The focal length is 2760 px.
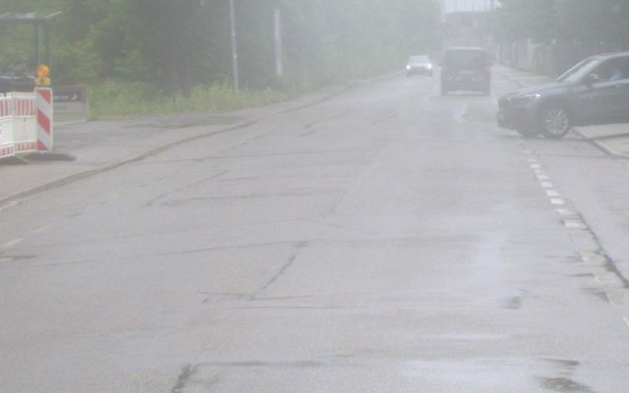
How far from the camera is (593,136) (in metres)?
53.9

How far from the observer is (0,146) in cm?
4081

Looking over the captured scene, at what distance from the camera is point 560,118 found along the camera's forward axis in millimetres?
53721

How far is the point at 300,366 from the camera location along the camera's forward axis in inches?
568

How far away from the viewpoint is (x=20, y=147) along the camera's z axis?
42249mm

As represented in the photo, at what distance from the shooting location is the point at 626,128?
54090 mm
